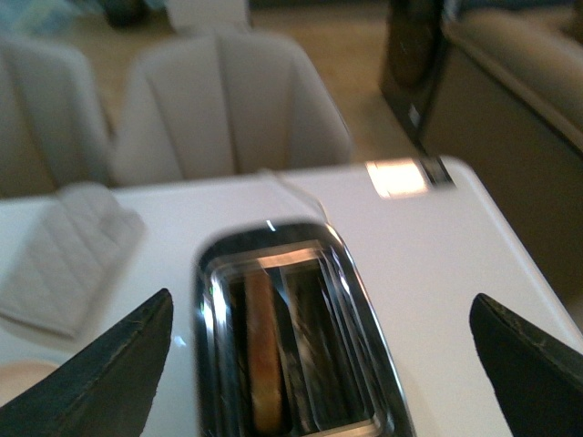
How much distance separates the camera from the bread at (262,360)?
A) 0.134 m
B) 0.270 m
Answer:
B
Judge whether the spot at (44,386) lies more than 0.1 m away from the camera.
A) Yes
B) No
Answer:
B
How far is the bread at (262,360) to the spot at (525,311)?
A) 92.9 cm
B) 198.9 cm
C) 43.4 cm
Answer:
C
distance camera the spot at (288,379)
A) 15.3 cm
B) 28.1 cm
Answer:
B
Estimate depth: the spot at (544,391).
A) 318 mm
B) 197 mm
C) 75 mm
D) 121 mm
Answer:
C
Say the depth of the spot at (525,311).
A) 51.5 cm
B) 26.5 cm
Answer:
A
